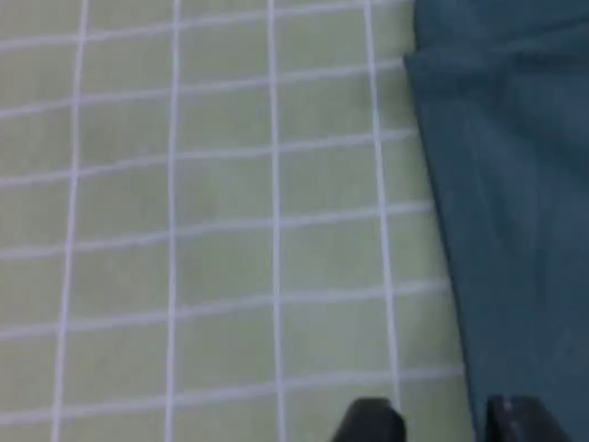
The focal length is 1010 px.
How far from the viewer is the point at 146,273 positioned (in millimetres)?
449

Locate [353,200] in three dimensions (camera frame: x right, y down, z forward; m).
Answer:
(0.026, -0.009, 0.439)

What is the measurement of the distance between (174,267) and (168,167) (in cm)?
5.0

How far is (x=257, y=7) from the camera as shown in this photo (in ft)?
1.628

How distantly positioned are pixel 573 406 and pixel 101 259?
0.698 feet

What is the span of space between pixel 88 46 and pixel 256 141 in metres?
0.107

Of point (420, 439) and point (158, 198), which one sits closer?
point (420, 439)

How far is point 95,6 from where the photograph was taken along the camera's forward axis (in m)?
0.520

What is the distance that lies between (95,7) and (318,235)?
17.7cm

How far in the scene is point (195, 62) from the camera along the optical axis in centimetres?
49.1

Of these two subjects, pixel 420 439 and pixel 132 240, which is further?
pixel 132 240

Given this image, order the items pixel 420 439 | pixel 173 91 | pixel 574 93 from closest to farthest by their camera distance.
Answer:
pixel 420 439
pixel 574 93
pixel 173 91

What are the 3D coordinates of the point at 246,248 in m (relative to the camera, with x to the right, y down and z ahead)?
(-0.020, 0.012, 0.441)

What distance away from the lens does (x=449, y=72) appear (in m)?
0.454

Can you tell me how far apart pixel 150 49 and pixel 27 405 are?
0.576 feet

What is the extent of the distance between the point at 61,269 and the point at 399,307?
152mm

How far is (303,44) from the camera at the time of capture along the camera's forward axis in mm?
481

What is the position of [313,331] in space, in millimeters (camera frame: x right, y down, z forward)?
(8, 45, 417)

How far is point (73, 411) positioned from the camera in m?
0.429

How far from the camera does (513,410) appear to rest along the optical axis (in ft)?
0.359

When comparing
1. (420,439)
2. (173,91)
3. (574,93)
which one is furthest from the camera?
(173,91)

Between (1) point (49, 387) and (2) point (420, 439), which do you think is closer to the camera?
(2) point (420, 439)

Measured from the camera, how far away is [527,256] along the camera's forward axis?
0.408m
